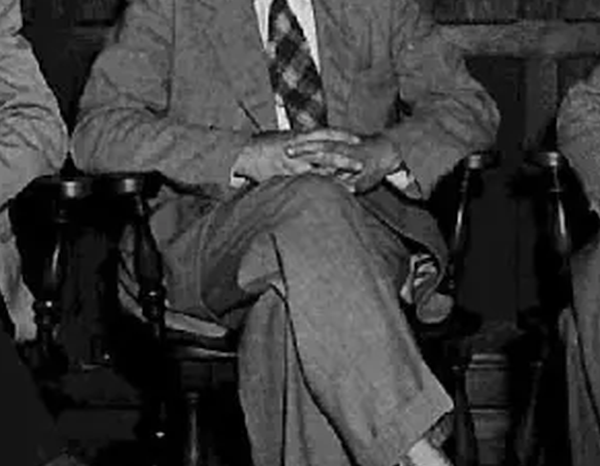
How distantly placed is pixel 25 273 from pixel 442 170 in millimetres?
1312

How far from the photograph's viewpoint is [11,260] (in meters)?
3.97

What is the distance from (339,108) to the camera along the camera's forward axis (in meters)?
4.23

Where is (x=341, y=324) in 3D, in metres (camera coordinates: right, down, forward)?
(0.07, 0.16, 3.54)

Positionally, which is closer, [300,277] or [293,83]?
[300,277]

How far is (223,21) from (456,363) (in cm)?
89

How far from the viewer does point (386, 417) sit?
351 cm

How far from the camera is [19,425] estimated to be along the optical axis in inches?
136

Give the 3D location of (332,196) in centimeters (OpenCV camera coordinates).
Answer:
(6, -7, 364)

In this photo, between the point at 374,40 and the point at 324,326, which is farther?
the point at 374,40

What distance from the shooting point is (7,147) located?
12.9ft

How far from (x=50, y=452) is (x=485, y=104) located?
1.30 m

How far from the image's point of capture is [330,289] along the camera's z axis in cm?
355

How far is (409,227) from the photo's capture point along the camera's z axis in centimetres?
409

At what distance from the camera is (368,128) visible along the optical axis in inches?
167

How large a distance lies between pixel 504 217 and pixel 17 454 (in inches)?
78.7

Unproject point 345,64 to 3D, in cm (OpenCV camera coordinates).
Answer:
(10, -36, 427)

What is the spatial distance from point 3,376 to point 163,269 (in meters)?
0.64

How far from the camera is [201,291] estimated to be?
3.94m

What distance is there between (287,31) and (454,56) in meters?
0.37

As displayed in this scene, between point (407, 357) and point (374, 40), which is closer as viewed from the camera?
point (407, 357)
